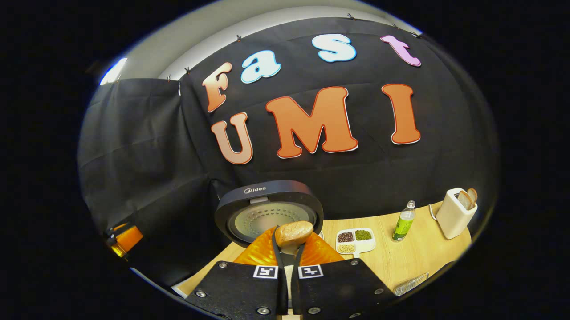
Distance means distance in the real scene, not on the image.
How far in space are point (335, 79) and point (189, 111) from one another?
1.023 meters

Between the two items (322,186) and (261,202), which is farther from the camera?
(322,186)

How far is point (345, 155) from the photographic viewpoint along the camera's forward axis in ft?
1.947

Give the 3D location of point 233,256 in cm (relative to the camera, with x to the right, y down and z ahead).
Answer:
(-23.5, 47.0, 47.2)

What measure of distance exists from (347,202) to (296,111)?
0.564 metres

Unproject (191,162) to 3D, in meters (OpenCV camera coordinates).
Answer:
(-0.683, -0.004, 0.858)

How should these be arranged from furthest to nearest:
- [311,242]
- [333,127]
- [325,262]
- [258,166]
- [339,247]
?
[258,166], [333,127], [339,247], [311,242], [325,262]

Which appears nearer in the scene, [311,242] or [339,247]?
[311,242]

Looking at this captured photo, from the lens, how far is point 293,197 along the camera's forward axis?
0.230m

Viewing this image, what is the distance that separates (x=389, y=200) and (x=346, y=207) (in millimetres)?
248

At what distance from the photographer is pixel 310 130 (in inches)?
23.71

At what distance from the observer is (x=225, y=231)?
254 mm

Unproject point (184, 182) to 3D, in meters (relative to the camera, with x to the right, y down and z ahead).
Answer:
(-0.678, 0.144, 0.759)

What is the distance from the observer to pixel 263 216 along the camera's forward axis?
279 mm

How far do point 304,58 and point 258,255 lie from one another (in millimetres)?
779

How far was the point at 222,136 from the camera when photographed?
31.85 inches

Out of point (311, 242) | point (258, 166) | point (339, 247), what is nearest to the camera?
point (311, 242)

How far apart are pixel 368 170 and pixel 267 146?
0.509m

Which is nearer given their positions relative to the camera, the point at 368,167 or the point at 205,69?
the point at 368,167

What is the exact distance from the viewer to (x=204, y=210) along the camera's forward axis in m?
0.847

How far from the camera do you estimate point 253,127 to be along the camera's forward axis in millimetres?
695

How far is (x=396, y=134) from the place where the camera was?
18.97 inches

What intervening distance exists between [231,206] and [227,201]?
12 mm
